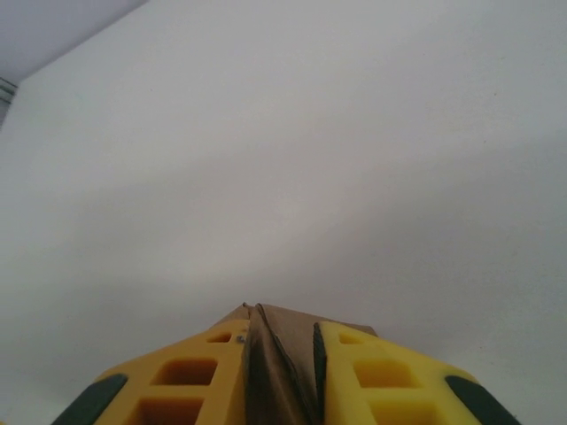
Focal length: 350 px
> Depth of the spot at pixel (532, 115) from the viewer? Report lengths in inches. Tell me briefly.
The spot at pixel (532, 115) lies at roughly 6.9 in from the camera.
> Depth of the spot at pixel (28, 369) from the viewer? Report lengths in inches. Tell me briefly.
The spot at pixel (28, 369) lies at roughly 12.4 in from the camera.
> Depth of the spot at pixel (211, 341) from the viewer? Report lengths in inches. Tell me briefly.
The spot at pixel (211, 341) lies at roughly 3.1 in from the camera.
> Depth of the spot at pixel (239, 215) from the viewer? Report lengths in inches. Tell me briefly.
The spot at pixel (239, 215) lies at roughly 9.9 in from the camera.
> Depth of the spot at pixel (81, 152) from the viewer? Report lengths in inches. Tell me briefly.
The spot at pixel (81, 152) lies at roughly 16.4 in from the camera.
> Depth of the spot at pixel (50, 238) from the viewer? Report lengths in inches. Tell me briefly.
The spot at pixel (50, 238) lies at roughly 15.0 in from the camera.
